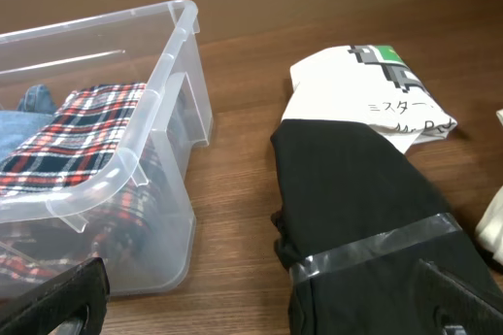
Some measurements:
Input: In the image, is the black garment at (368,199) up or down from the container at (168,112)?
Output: Down.
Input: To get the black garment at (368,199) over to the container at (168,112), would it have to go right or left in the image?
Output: Left.
